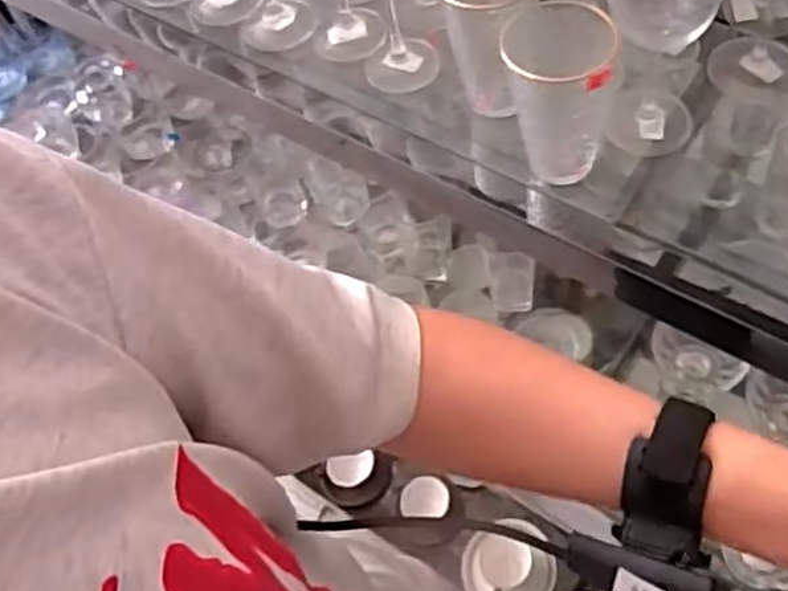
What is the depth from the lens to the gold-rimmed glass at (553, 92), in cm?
61.7
